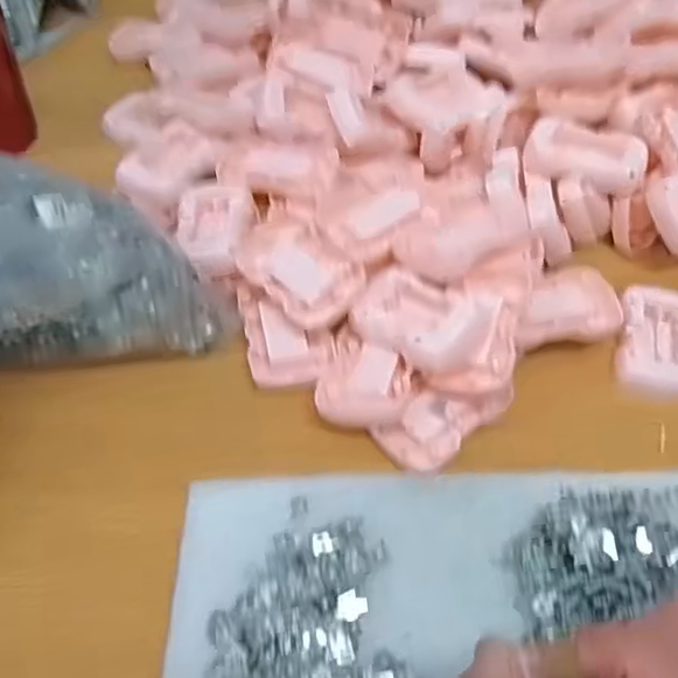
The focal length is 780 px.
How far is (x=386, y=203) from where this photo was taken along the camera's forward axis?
21.83 inches

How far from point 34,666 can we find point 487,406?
0.299 metres

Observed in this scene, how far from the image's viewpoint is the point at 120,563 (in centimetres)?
49.4

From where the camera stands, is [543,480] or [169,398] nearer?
[543,480]

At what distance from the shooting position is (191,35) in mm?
720

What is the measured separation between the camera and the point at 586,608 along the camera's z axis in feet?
1.265

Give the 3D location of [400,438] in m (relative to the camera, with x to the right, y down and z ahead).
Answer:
(0.038, 0.059, 0.464)

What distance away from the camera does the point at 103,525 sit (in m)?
0.495

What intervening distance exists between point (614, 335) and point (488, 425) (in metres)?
0.108

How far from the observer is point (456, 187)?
61.9cm

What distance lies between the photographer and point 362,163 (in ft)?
2.024

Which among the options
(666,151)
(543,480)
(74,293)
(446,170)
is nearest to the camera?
(543,480)

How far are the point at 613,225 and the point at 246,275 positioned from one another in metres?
0.279

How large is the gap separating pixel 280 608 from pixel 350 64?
1.591 feet

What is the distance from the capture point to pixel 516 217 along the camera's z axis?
1.771ft

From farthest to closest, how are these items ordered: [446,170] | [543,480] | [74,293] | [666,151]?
[446,170], [666,151], [74,293], [543,480]

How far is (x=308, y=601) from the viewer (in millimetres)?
400

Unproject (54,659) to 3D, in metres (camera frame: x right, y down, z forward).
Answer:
(-0.160, 0.182, 0.458)

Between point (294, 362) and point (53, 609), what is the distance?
0.658ft

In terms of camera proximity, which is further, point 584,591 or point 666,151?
point 666,151

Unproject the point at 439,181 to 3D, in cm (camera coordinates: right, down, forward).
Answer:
(8.2, -12.7, 62.6)

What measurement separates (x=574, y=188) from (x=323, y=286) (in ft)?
0.680
